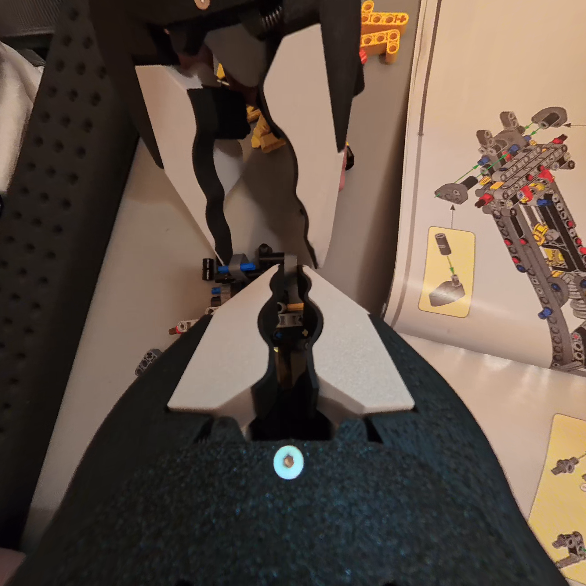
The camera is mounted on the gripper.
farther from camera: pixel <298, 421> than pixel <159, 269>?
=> No.
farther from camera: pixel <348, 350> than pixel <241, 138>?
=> No.
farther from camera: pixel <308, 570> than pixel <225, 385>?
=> No.
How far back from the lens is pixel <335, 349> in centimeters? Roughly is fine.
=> 8 cm.
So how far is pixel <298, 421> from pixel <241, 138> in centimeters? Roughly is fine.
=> 18 cm.
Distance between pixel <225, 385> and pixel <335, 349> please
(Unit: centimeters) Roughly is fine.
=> 4 cm.
